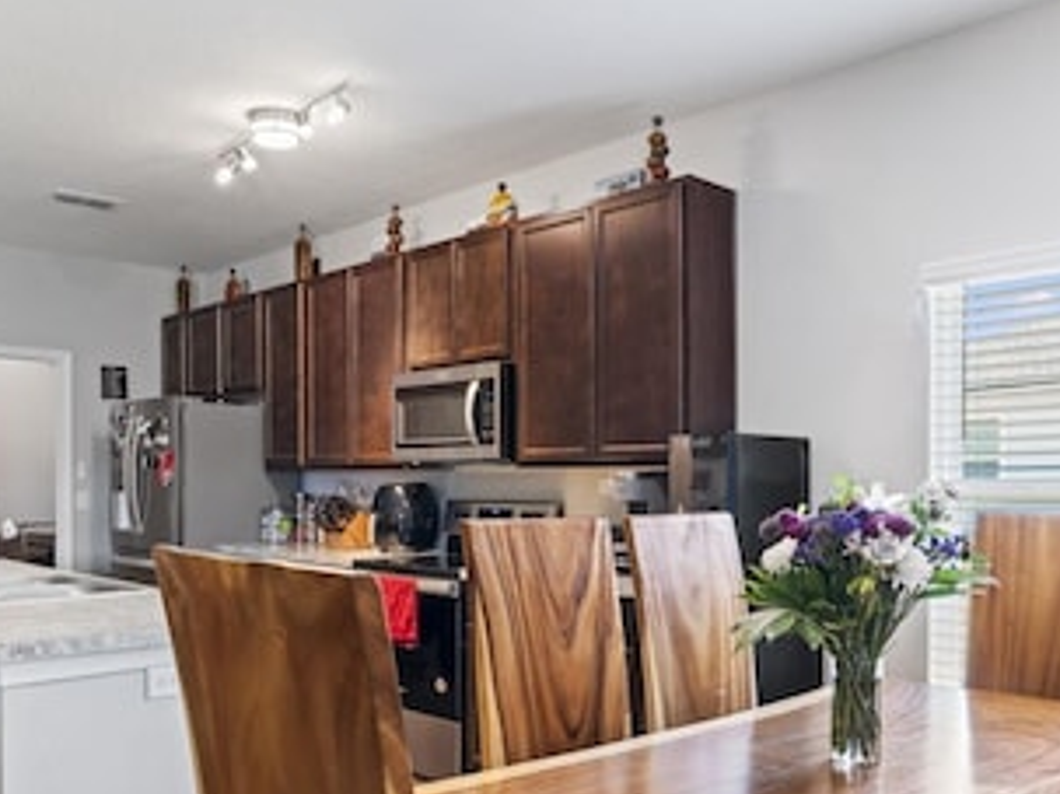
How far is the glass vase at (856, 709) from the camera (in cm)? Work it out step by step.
Opposite edges: (855, 654), (855, 775)
Physical span ≈ 19.5 cm
Apparent span = 775 − 654 = 121 px
Focal length ≈ 1000 px
Distance = focal length × physical span ÷ apparent span = 1000 × 19.5 ÷ 121 = 161.2 cm
